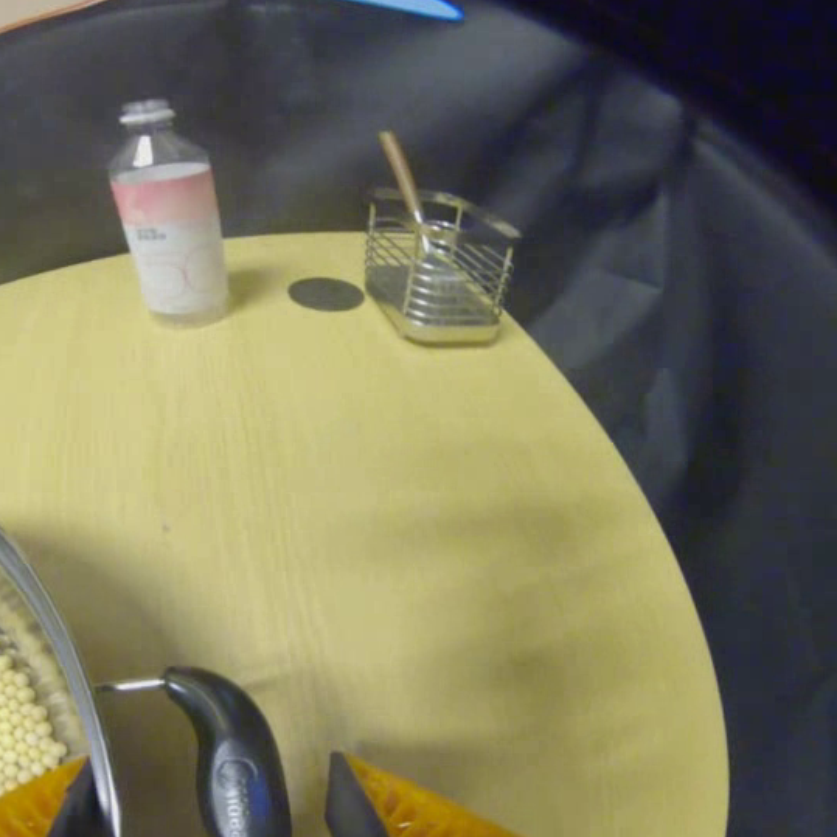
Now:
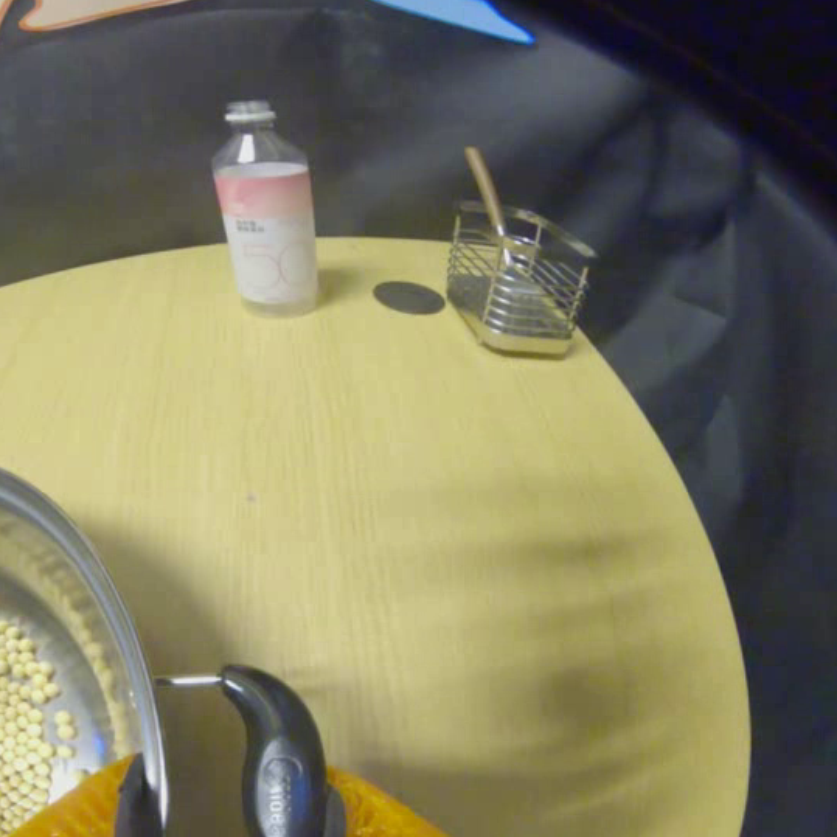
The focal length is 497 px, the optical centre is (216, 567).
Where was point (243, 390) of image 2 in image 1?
[158, 403]
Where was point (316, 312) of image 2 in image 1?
[228, 318]
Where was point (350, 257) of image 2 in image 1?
[261, 256]
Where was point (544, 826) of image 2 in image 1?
[524, 810]
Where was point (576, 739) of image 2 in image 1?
[541, 719]
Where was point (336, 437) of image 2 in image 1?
[258, 442]
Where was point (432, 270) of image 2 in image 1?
[349, 264]
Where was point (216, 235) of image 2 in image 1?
[119, 245]
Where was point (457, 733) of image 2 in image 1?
[420, 730]
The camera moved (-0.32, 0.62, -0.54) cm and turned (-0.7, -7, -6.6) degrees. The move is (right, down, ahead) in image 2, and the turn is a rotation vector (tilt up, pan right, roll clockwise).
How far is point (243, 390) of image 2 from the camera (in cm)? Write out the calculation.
Same point in image 1: (158, 403)
Lens distortion: too large to triangulate
Estimated depth ≈ 28.0 cm
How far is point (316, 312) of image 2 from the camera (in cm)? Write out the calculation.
Same point in image 1: (228, 318)
Lens distortion: too large to triangulate
Estimated depth ≈ 31.3 cm
